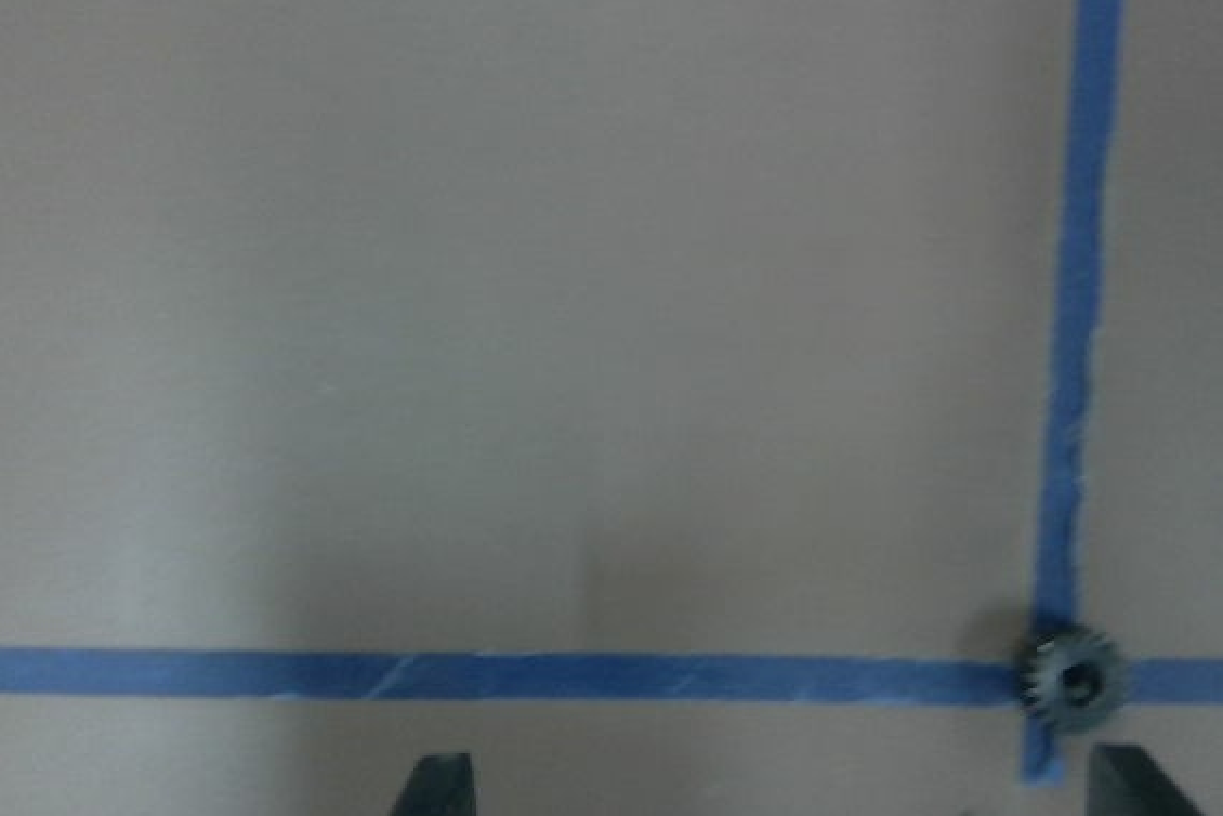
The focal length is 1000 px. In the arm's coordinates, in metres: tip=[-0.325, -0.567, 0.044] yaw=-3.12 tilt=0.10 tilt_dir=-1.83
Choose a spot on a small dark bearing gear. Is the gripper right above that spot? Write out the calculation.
Small dark bearing gear: at (1072, 672)
Going straight down, the gripper lands at: (751, 678)
Offset right in the image ≈ 0.067 m
Offset up in the image ≈ 0.001 m
Image right, in the arm's axes = (cos(yaw), sin(yaw)) = (cos(-3.12), sin(-3.12)) = (-1.000, -0.022)
Image up, in the arm's axes = (-sin(yaw), cos(yaw)) = (0.022, -1.000)
Move = offset right × image right + offset up × image up = 0.067 × (-1.000, -0.022) + 0.001 × (0.022, -1.000) = (-0.067, -0.002) m
New position = tip + move = (-0.325, -0.567) + (-0.067, -0.002) = (-0.392, -0.569) m
Distance to move = √((-0.067)² + (-0.002)²) = 0.067 m
Lined up (within 0.02 m)? 0.067 ≥ 0.02, so no
